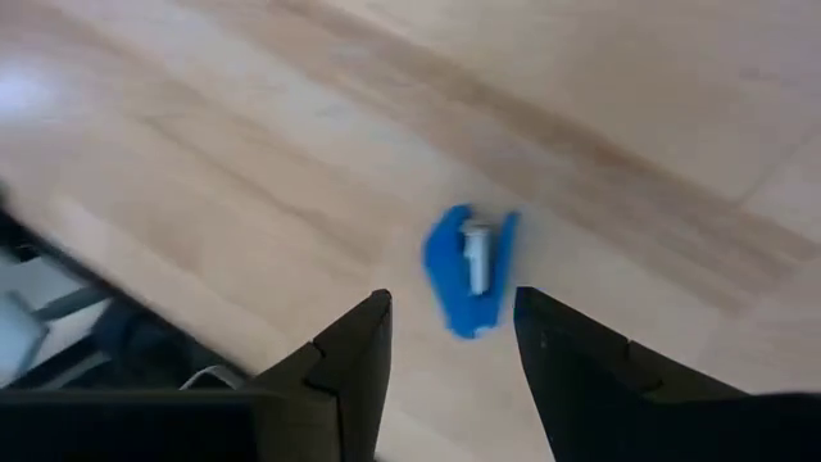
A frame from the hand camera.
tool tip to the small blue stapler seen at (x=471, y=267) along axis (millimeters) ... 16
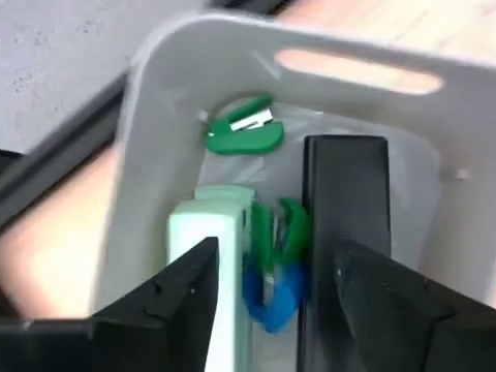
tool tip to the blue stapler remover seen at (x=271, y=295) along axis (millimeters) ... 16
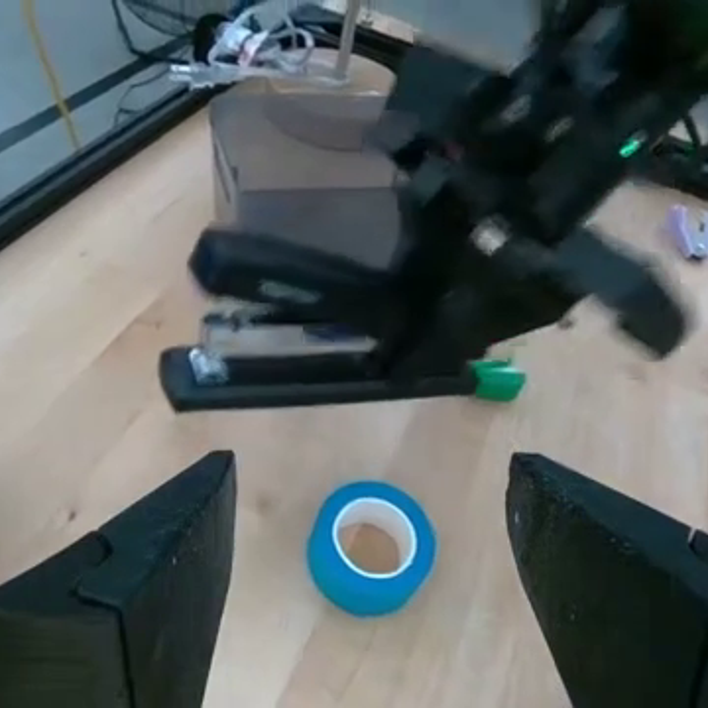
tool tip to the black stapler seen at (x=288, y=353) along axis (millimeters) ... 166
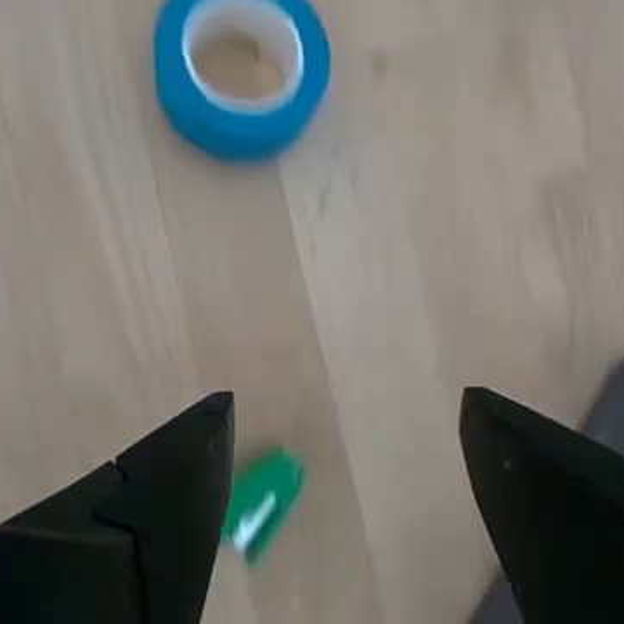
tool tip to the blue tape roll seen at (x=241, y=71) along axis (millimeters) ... 141
